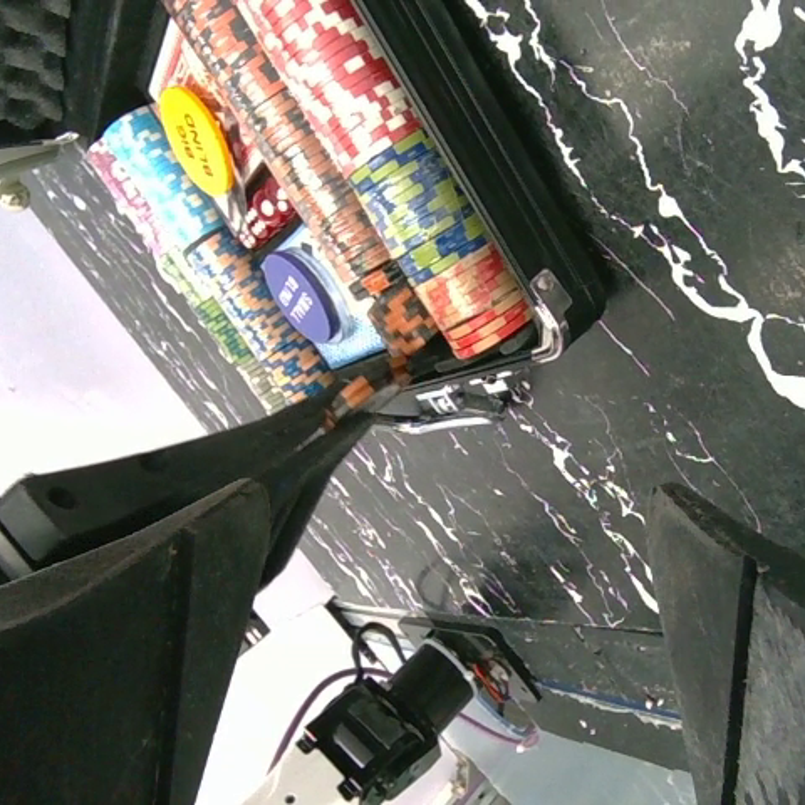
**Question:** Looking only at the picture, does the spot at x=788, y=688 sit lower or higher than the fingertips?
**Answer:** lower

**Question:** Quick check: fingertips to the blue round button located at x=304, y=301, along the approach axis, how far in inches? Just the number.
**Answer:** 6.8

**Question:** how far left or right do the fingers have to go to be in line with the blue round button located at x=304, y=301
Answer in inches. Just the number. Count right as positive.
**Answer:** -3.0

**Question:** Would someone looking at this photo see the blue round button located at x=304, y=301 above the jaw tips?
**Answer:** yes

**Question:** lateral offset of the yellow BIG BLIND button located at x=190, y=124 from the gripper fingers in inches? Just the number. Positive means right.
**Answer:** -4.8

